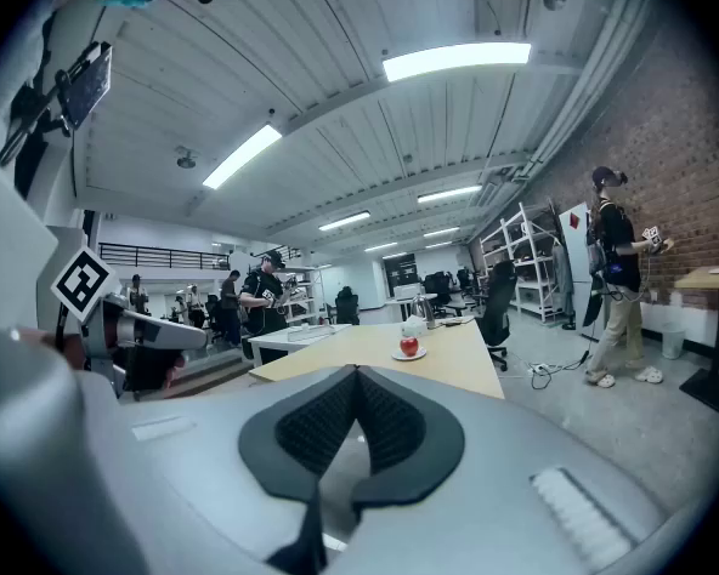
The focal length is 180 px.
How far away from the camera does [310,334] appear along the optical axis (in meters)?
1.369

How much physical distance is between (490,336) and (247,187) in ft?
12.292

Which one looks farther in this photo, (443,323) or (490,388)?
(443,323)

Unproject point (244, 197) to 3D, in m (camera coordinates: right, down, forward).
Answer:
(-1.953, -1.513, 2.595)

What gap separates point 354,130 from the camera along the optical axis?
1.718 m

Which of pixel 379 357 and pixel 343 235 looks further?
pixel 343 235

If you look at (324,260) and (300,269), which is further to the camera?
(324,260)

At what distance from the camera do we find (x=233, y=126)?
125.9 cm

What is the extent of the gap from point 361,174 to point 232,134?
1921mm

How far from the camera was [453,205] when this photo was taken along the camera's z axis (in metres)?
4.225

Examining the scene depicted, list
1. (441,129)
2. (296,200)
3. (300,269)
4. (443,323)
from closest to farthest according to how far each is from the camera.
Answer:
(443,323)
(441,129)
(296,200)
(300,269)

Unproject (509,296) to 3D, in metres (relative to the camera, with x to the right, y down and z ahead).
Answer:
(1.491, 0.109, 1.531)

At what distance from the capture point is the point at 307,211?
11.862 feet

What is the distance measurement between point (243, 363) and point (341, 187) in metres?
3.528

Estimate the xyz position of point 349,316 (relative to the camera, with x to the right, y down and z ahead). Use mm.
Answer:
(-200, 557, 3542)

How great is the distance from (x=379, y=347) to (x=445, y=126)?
8.722 ft

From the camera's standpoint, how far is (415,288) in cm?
314.3

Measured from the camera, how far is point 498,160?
2.220 m

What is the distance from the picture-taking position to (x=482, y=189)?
10.453ft

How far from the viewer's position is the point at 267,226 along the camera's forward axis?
3.955 m

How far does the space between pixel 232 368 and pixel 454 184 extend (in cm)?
535.4

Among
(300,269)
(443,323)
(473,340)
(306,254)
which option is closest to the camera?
(473,340)

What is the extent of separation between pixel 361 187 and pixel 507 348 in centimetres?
340.8
